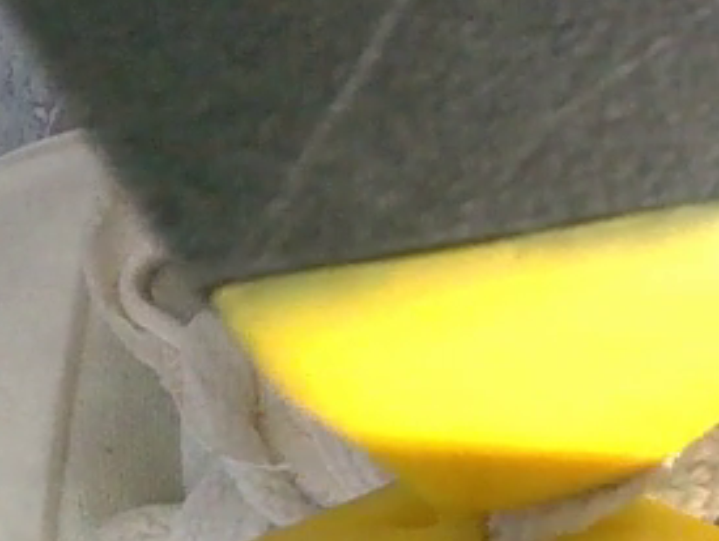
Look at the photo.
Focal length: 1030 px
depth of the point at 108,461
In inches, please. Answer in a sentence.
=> The point at 108,461 lies at roughly 5.7 in from the camera.
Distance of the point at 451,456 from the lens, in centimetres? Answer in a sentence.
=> From the viewpoint of this photo, the point at 451,456 is 5.7 cm away.
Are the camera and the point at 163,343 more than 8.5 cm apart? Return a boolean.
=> True
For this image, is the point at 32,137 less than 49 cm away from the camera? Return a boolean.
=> True
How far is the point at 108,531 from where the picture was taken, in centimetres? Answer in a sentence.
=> The point at 108,531 sits 14.4 cm from the camera.
